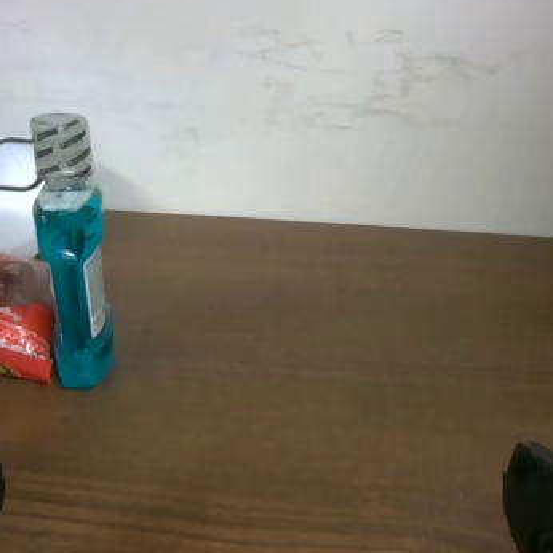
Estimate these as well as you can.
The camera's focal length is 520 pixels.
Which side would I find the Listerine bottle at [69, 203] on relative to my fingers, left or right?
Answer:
left
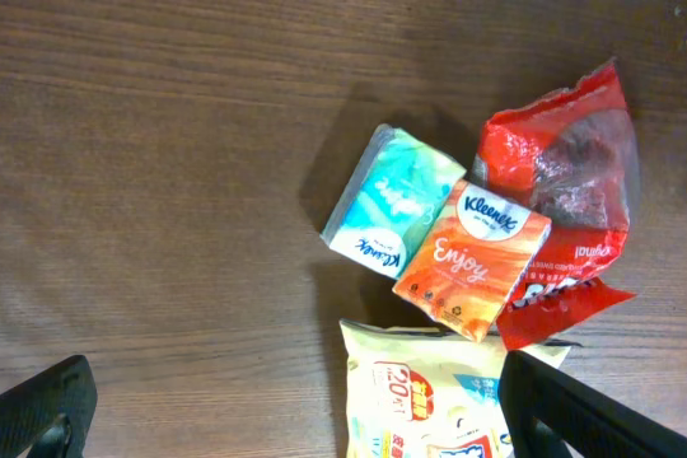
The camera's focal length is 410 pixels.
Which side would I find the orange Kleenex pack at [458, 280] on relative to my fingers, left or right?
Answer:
right
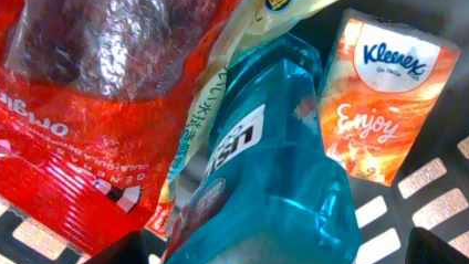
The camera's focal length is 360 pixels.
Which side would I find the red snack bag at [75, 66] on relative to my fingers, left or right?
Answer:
left
